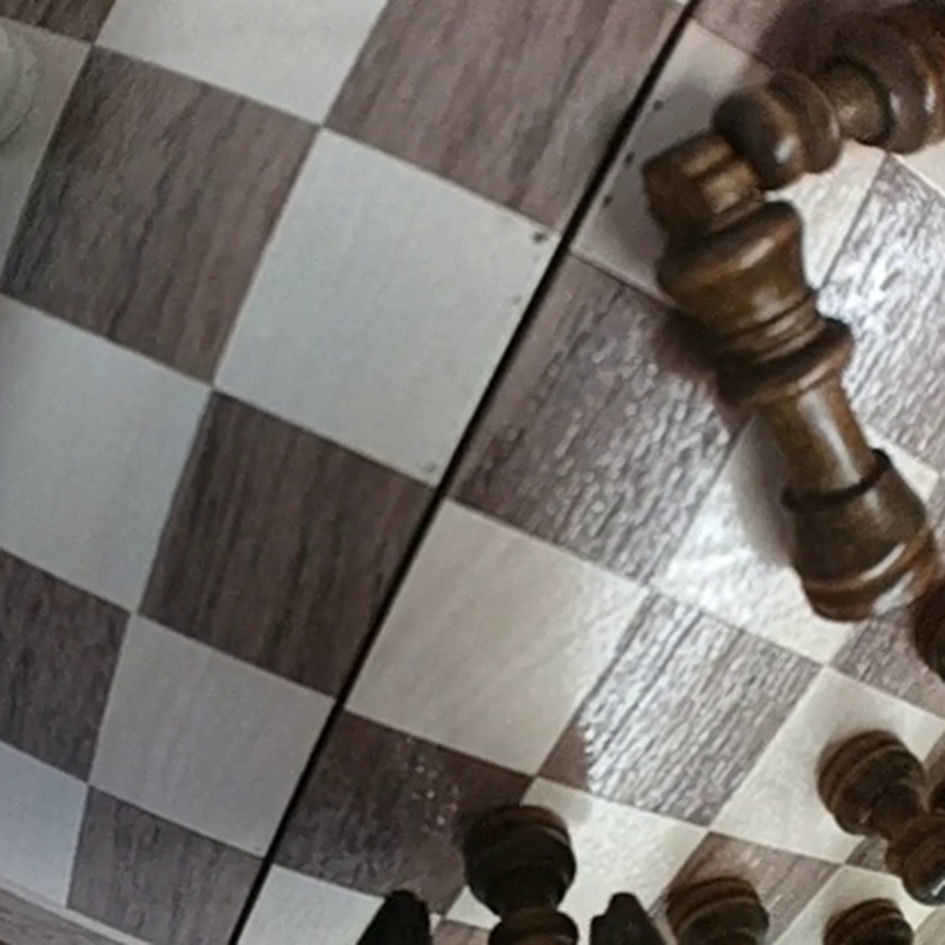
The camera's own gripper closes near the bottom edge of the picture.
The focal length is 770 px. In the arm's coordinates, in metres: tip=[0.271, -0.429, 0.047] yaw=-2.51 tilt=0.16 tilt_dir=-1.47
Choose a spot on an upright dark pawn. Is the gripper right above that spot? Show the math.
Upright dark pawn: pixel (529, 872)
Going straight down, the gripper lands at: (511, 928)
Gap right in the picture ≈ 0.002 m
Gap up in the picture ≈ 0.008 m
Picture right, in the arm's axes = (cos(yaw), sin(yaw)) = (cos(-2.51), sin(-2.51)) = (-0.807, -0.590)
Picture up, in the arm's axes = (-sin(yaw), cos(yaw)) = (0.590, -0.807)
Move = gap right × picture right + gap up × picture up = 0.002 × (-0.807, -0.590) + 0.008 × (0.590, -0.807) = (0.003, -0.008) m
Goal = tip + move = (0.271, -0.429) + (0.003, -0.008) = (0.274, -0.437) m
Length of the move = √(0.003² + (-0.008)²) = 0.009 m
Lined up (within 0.02 m)? 0.009 < 0.02, so yes
